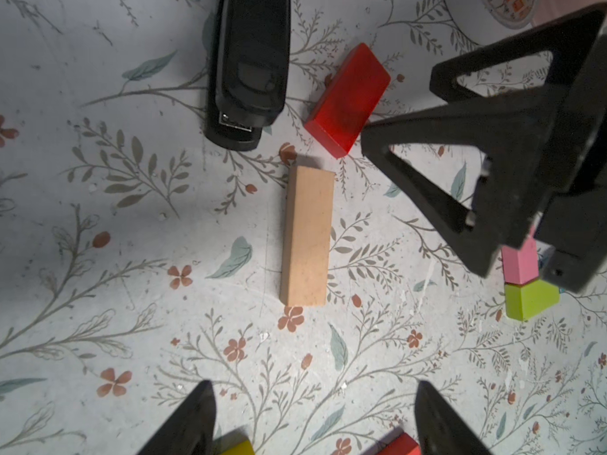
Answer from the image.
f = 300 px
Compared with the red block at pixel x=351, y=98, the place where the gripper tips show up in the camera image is lower.
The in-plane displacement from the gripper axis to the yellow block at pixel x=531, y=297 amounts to 19.6 cm to the right and 8.5 cm down.
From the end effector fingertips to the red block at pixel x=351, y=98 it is 15.0 cm.
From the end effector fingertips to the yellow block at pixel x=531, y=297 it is 26.0 cm.
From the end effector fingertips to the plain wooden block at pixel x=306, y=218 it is 9.2 cm.
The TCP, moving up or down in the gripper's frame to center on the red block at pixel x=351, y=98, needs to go 7.2 cm up.
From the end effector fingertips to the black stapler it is 11.3 cm.
